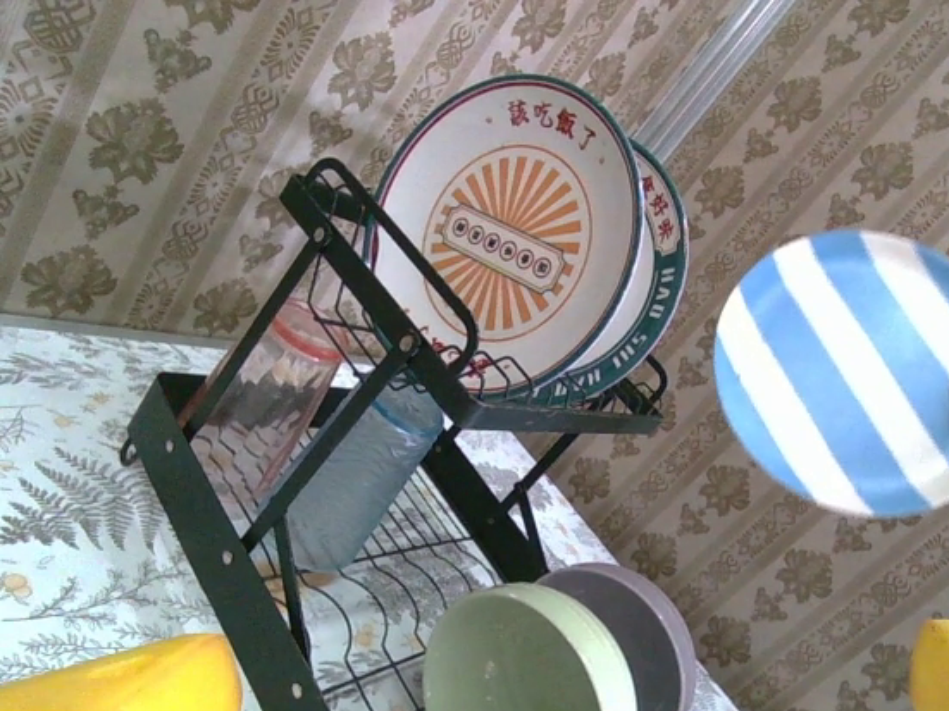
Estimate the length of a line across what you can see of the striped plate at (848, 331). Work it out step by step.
Real span ≈ 19.8 cm
Opposite edges: (837, 511), (886, 234)
Apparent span = sqrt((886 - 837)^2 + (511 - 234)^2) = 281 px
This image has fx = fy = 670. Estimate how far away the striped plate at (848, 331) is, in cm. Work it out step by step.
Distance = focal length * real span / apparent span = 670 * 19.8 / 281 = 47.2 cm
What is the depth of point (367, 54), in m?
0.575
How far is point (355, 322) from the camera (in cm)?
46.5
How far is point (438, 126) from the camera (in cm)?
43.3
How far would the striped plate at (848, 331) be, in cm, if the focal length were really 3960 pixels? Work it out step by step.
Distance = focal length * real span / apparent span = 3960 * 19.8 / 281 = 279.0 cm
